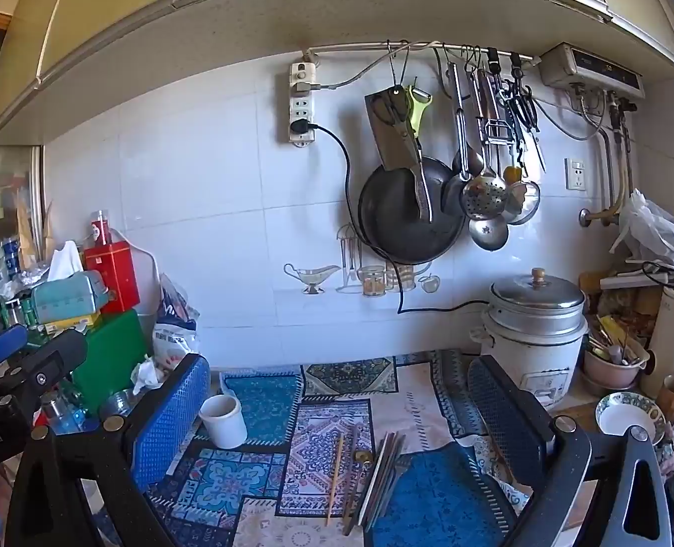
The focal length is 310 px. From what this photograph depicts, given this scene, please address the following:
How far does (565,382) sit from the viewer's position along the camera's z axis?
495mm

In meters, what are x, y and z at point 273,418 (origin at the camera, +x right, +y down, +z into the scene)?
(-0.149, 0.342, 0.659)

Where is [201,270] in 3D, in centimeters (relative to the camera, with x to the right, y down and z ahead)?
(-35.3, -0.8, 74.6)

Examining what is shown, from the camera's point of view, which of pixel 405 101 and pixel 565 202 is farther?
pixel 565 202

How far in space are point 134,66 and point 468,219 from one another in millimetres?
872

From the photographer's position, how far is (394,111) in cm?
55.4

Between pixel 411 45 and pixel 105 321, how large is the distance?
3.203ft

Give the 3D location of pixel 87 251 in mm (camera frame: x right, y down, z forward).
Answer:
(-705, -63, 657)

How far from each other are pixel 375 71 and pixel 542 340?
68.3 centimetres

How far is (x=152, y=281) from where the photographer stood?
758 mm

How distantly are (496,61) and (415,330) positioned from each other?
2.280 feet

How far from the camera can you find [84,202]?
0.713 m

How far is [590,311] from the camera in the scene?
650mm

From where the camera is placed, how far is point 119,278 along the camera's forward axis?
0.688m

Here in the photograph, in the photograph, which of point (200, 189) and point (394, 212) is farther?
point (200, 189)

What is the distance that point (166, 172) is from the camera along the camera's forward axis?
2.252 feet

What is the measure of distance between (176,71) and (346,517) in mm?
1001

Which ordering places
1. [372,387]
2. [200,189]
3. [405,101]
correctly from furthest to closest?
[372,387] > [200,189] > [405,101]

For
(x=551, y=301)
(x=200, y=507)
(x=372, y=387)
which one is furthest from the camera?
(x=372, y=387)

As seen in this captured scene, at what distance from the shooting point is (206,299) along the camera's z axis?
2.510 feet

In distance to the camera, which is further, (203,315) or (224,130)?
(203,315)

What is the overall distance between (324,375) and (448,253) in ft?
1.452

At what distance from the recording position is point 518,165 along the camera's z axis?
565 mm
